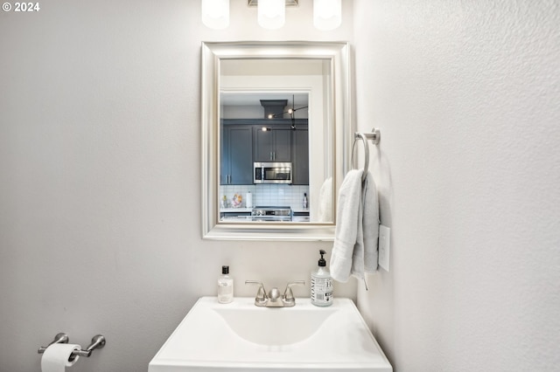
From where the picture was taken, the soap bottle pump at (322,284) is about 122 cm away.
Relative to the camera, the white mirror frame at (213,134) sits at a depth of 132 cm.
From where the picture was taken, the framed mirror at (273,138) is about 133 cm away.
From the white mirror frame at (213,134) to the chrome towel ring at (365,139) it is 59 cm.
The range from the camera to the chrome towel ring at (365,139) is 102 cm.
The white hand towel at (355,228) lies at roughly 98 cm from the camera.
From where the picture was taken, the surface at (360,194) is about 99 cm away.
